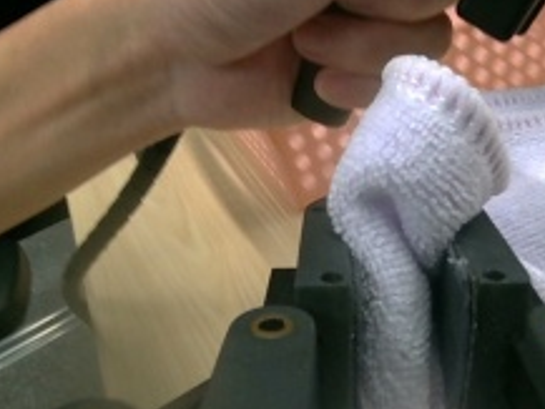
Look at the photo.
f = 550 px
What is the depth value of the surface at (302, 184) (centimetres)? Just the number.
34.3
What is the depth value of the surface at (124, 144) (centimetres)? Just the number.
19.7
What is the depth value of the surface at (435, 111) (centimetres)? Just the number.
8.1
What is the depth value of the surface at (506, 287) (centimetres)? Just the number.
7.1
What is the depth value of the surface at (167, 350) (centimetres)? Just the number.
30.5
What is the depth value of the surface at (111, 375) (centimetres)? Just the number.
30.2
